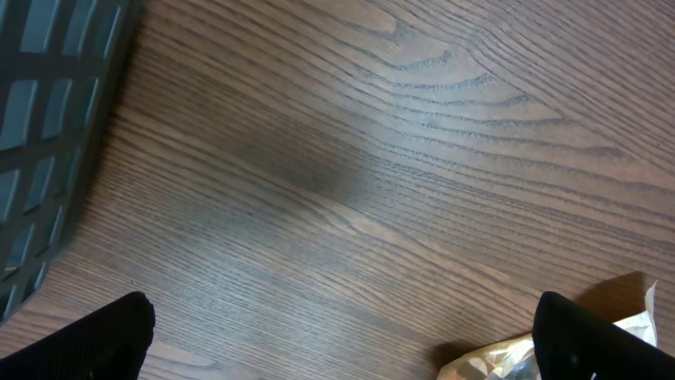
**Question:** Which sits further from the lens, the spot at pixel [501, 36] or the basket @ [47, 117]?
A: the basket @ [47, 117]
B: the spot at pixel [501, 36]
**Answer:** B

**Question:** Estimate the distance from the camera to the spot at pixel [200, 112].
A: 86 cm
B: 22 cm
C: 44 cm
D: 11 cm
**Answer:** B

**Question:** How far off is the spot at pixel [485, 96] from whoever took this picture?
A: 12 cm
B: 23 cm
**Answer:** B

**Question:** depth from camera for the spot at pixel [566, 97]
A: 41 cm
B: 72 cm
C: 13 cm
D: 23 cm
**Answer:** D

**Question:** Please report the distance between the lens and the spot at pixel [379, 70].
A: 22 cm
B: 15 cm
**Answer:** A

**Question:** What distance separates the spot at pixel [76, 207] from the camera?
A: 30 cm
B: 22 cm
C: 15 cm
D: 11 cm
**Answer:** B

**Question:** In this picture, how far from the camera is the spot at pixel [618, 157]?
A: 14 cm
B: 77 cm
C: 44 cm
D: 25 cm
**Answer:** D

